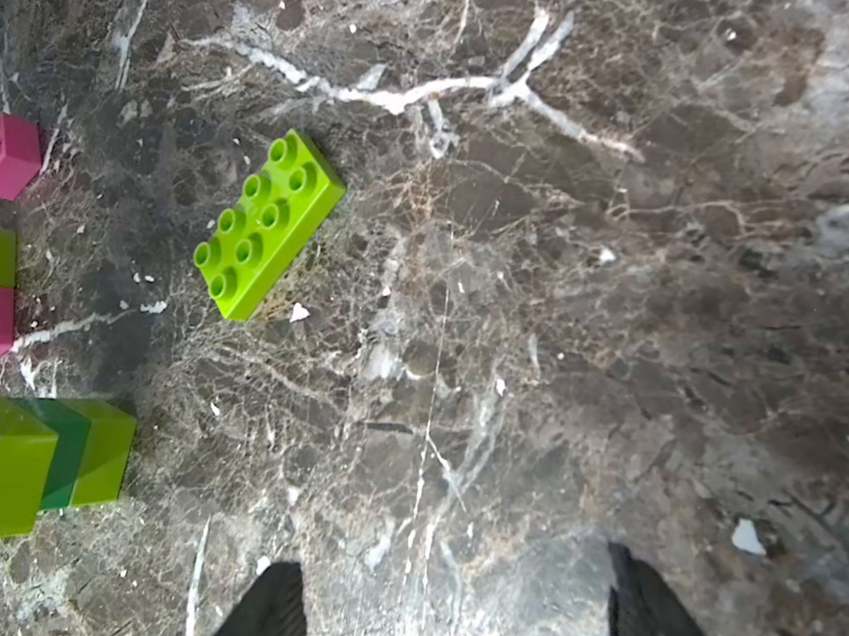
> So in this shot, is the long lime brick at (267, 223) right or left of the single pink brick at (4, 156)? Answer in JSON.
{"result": "right"}
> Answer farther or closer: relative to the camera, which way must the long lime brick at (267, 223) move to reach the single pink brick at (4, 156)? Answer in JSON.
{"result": "farther"}
